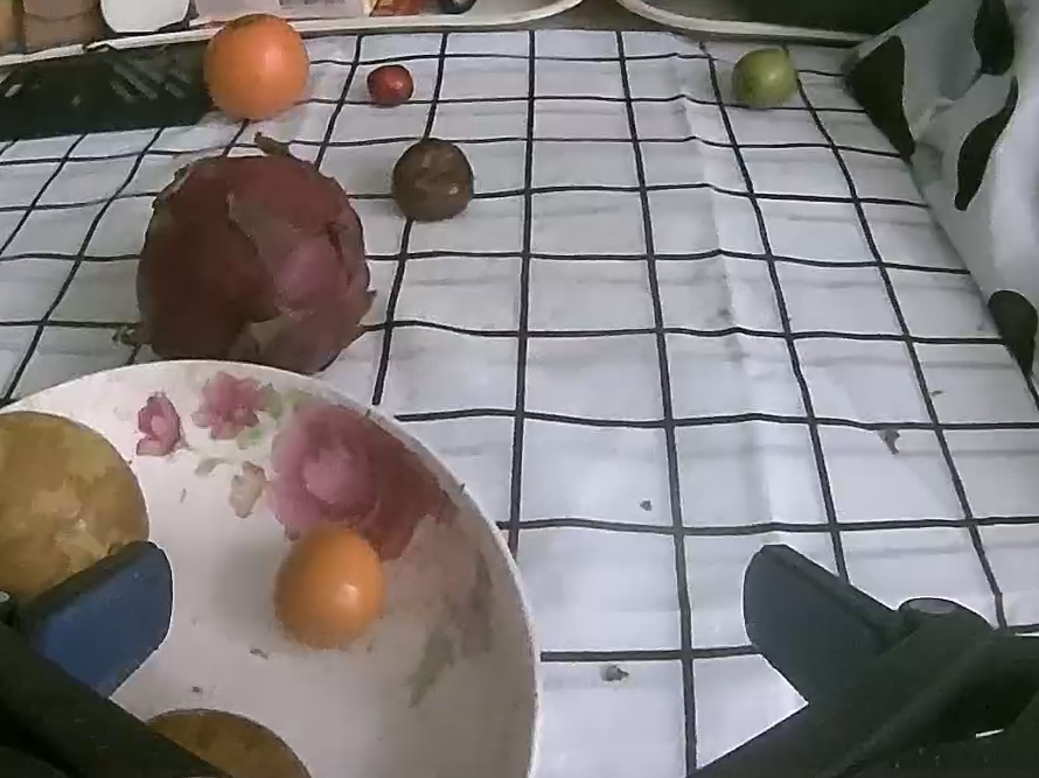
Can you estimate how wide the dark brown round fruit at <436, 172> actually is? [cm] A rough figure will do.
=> Approx. 3 cm.
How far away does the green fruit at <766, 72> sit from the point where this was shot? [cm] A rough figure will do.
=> Approx. 38 cm.
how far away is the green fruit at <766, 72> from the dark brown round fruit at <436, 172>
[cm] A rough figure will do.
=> Approx. 17 cm.
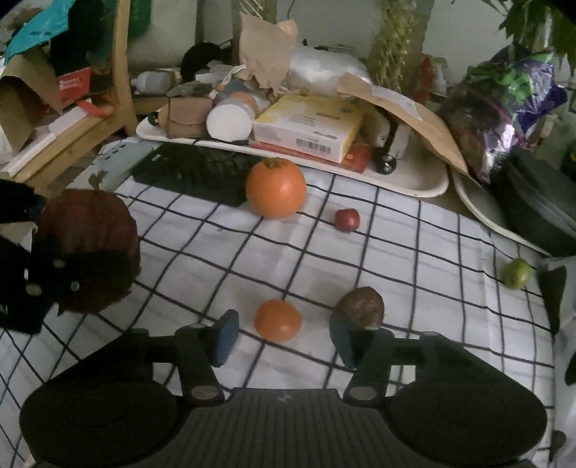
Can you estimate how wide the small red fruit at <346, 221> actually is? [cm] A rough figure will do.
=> Approx. 2 cm.
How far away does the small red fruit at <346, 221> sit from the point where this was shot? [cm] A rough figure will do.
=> Approx. 22 cm.
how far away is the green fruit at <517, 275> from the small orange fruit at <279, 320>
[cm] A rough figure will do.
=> Approx. 22 cm.
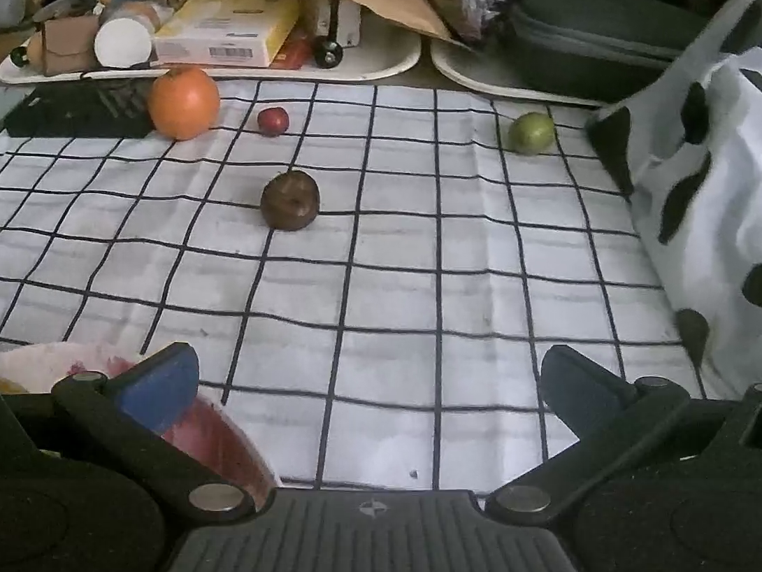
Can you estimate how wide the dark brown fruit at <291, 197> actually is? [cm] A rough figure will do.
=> Approx. 3 cm.
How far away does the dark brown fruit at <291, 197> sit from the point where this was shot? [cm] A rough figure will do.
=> Approx. 28 cm.
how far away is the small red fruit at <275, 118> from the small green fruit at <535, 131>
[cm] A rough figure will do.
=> Approx. 18 cm.
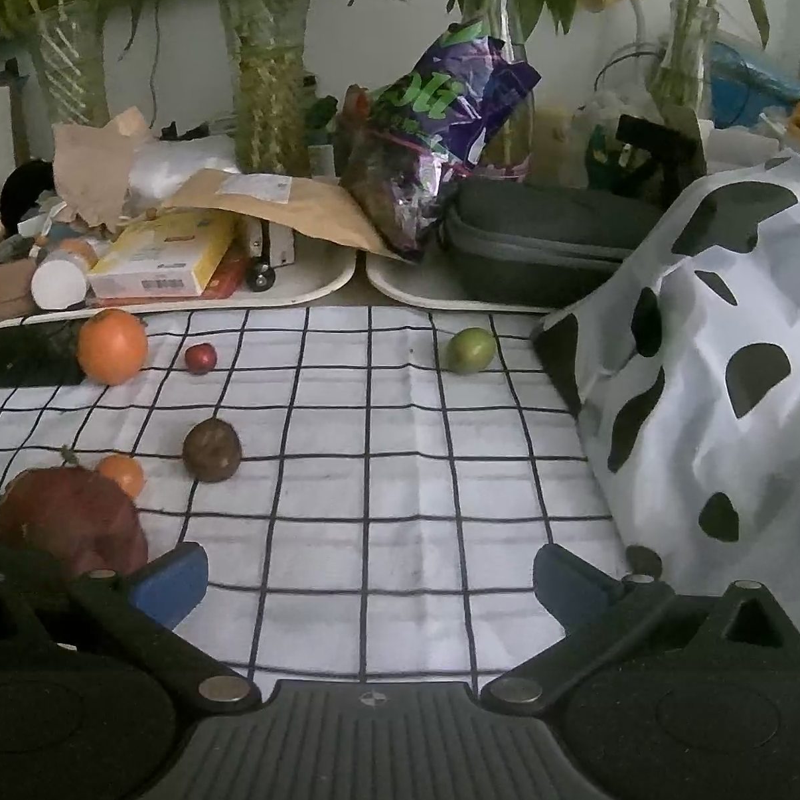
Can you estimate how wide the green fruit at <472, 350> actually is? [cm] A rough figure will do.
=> Approx. 3 cm.
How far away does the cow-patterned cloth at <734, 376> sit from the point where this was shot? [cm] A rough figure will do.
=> Approx. 21 cm.
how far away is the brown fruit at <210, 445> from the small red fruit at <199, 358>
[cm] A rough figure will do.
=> Approx. 9 cm.
